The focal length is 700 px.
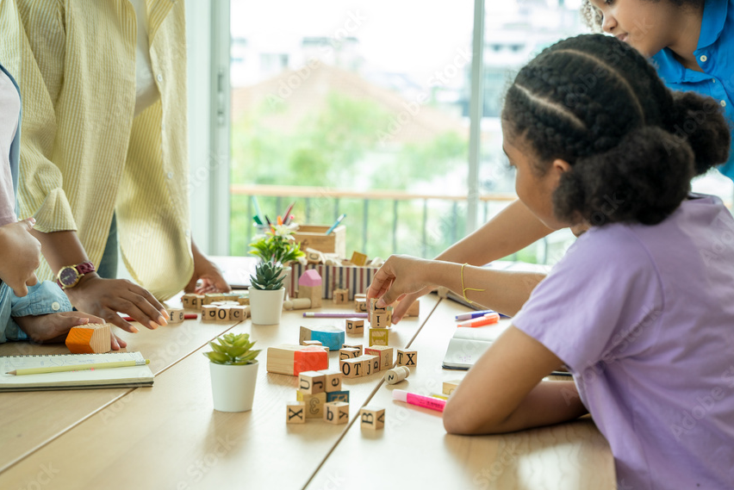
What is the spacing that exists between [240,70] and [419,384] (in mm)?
2721

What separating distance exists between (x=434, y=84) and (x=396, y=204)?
137 cm

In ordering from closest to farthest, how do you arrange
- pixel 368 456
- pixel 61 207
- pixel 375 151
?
pixel 368 456, pixel 61 207, pixel 375 151

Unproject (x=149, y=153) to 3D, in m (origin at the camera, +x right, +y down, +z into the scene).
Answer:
(-0.62, -0.26, 1.98)

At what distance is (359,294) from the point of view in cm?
190

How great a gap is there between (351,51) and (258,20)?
53 cm

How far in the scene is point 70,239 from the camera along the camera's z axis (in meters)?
1.49

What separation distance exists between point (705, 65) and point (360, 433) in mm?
1135

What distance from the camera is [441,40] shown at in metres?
3.50

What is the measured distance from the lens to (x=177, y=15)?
83.5 inches

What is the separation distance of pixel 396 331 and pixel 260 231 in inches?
31.1

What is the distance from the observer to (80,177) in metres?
1.69

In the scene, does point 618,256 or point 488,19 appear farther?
point 488,19

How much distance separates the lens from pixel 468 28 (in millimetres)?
3305

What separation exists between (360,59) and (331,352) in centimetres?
289

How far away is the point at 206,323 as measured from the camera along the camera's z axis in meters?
1.61

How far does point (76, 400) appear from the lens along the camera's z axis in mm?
1014

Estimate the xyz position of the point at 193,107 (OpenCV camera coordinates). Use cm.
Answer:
(-86, -68, 344)

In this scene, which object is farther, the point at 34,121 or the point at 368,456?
the point at 34,121

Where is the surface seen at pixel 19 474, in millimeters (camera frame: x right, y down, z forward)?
(-376, 249, 757)

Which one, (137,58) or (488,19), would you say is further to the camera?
(488,19)

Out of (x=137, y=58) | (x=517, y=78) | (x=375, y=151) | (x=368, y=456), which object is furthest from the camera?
(x=375, y=151)

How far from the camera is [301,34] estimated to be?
367 centimetres
